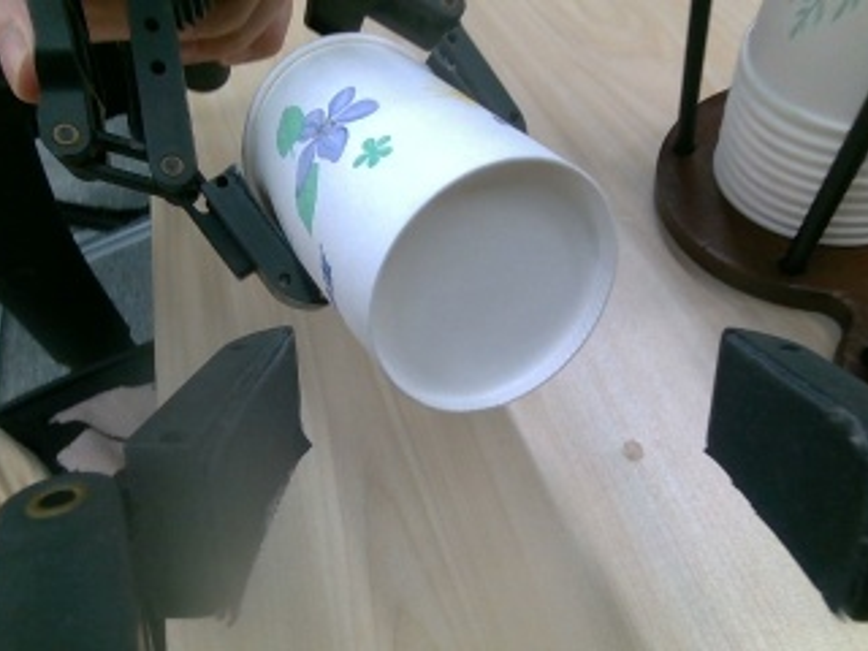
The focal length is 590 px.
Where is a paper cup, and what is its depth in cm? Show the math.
Pixel: (451, 231)
Opposite edges: (348, 322), (490, 114)
Size in pixels = √((490 - 348)² + (322 - 114)²) = 252 px
Physical size ≈ 4.7 cm
Depth = focal length × physical size / size in pixels = 590 × 4.7 / 252 = 11.0 cm
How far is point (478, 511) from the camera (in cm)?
17.8
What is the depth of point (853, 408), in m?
0.071
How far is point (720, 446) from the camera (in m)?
0.095
